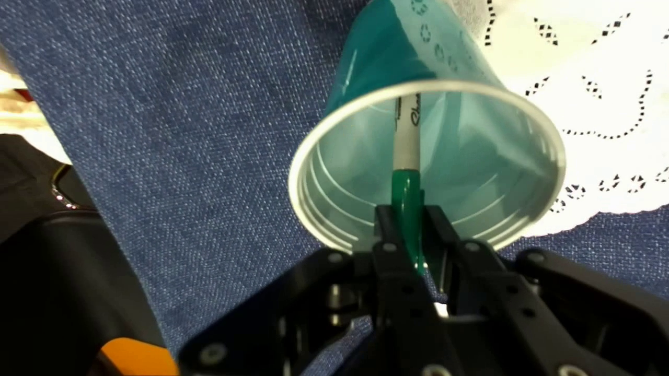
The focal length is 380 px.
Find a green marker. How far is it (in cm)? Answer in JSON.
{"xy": [405, 200], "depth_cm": 15.9}
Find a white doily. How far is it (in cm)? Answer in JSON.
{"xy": [577, 51], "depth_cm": 21.9}
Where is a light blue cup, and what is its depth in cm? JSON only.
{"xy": [491, 142], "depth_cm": 17.5}
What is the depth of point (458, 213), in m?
0.181
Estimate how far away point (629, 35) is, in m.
0.211
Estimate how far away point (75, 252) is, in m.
0.778
